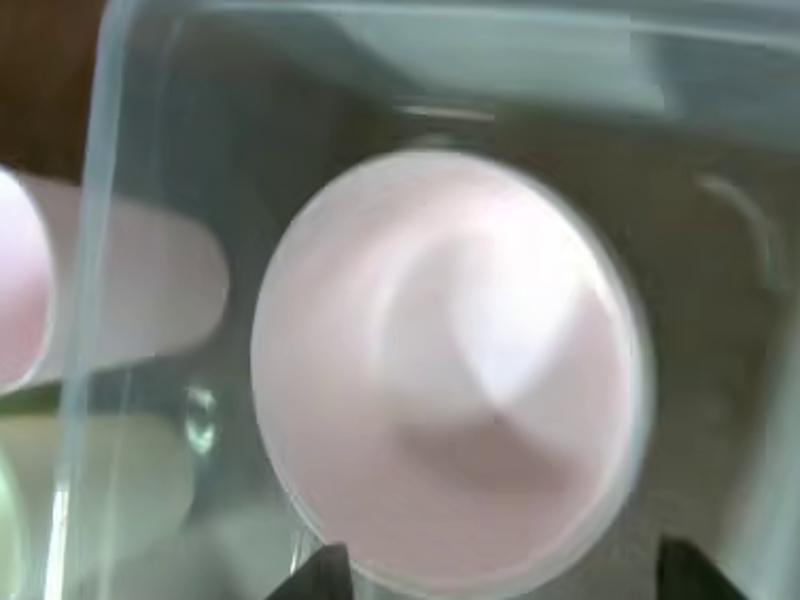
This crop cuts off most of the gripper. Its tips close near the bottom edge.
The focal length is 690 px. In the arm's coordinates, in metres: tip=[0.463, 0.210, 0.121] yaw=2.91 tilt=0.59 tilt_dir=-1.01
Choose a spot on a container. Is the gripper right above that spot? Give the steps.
Container: pixel (709, 94)
Going straight down, the gripper lands at: (671, 433)
Error right in the picture: about 0.016 m
Error up in the picture: about 0.091 m
Picture right, in the arm's axes = (cos(yaw), sin(yaw)) = (cos(2.91), sin(2.91)) = (-0.973, 0.230)
Picture up, in the arm's axes = (-sin(yaw), cos(yaw)) = (-0.230, -0.973)
Move = error right * picture right + error up * picture up = 0.016 * (-0.973, 0.230) + 0.091 * (-0.230, -0.973) = (-0.036, -0.085) m
New position = tip + move = (0.463, 0.210) + (-0.036, -0.085) = (0.427, 0.125) m
Distance to move = sqrt((-0.036)^2 + (-0.085)^2) = 0.092 m
Lined up (within 0.02 m)? 0.092 >= 0.02, so no
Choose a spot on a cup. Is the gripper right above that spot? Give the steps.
Cup: pixel (1, 276)
Going straight down, the gripper lands at: (671, 433)
Error right in the picture: about -0.226 m
Error up in the picture: about 0.049 m
Picture right, in the arm's axes = (cos(yaw), sin(yaw)) = (cos(2.91), sin(2.91)) = (-0.973, 0.230)
Picture up, in the arm's axes = (-sin(yaw), cos(yaw)) = (-0.230, -0.973)
Move = error right * picture right + error up * picture up = -0.226 * (-0.973, 0.230) + 0.049 * (-0.230, -0.973) = (0.209, -0.100) m
New position = tip + move = (0.463, 0.210) + (0.209, -0.100) = (0.672, 0.110) m
Distance to move = sqrt(0.209^2 + (-0.100)^2) = 0.232 m
Lined up (within 0.02 m)? 0.232 >= 0.02, so no
